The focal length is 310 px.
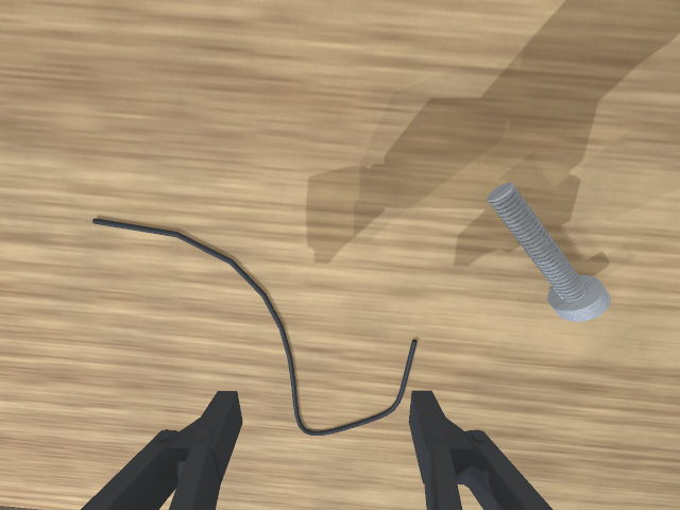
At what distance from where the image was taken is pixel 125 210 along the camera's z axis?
204 millimetres

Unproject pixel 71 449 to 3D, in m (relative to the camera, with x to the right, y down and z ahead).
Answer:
(-0.252, 0.183, 0.289)

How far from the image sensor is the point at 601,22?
158mm

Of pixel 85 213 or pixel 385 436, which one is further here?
pixel 385 436

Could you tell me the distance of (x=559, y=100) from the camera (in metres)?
0.171

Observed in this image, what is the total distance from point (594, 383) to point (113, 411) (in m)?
0.399

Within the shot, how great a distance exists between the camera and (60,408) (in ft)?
0.888

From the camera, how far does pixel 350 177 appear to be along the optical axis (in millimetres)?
190

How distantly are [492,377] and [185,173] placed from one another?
0.872 feet

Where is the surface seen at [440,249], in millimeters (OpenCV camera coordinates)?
(67, -4, 205)

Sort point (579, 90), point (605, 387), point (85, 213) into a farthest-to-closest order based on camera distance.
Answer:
point (605, 387)
point (85, 213)
point (579, 90)

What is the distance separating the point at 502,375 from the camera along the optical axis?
239mm

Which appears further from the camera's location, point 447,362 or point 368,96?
point 447,362

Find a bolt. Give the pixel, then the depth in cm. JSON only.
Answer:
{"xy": [549, 259], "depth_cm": 18.2}

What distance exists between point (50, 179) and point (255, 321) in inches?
6.34

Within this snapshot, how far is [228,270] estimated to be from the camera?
216mm

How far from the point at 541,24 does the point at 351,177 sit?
4.90 inches

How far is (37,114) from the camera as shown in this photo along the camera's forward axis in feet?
0.605
